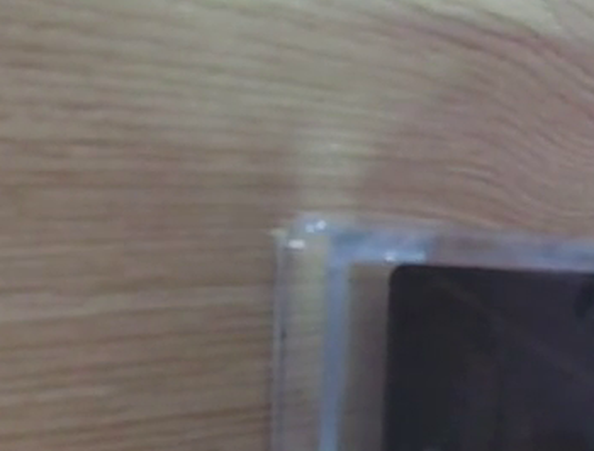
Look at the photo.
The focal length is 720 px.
How far back from the lens is pixel <370, 12>?
around 11.0 cm
Of pixel <503, 226> and pixel <44, 377>, which one is farther from the camera?
pixel <503, 226>
Looking at this photo, what's the depth of pixel <19, 122>?
around 8.2 cm
Let me know the depth of pixel <116, 377>.
around 8.9 cm
Pixel <240, 414> is how far from the camera?
around 9.9 cm
